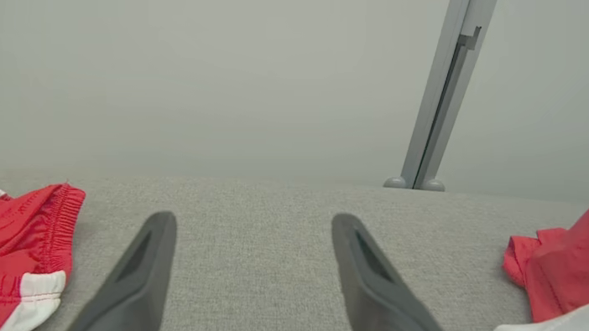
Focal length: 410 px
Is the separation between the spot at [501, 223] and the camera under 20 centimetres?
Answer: No
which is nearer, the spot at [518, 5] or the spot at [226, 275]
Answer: The spot at [226, 275]
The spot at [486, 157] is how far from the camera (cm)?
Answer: About 73.5 centimetres
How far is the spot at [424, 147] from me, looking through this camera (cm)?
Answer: About 72.8 centimetres
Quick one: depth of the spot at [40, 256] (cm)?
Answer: About 25.5 centimetres
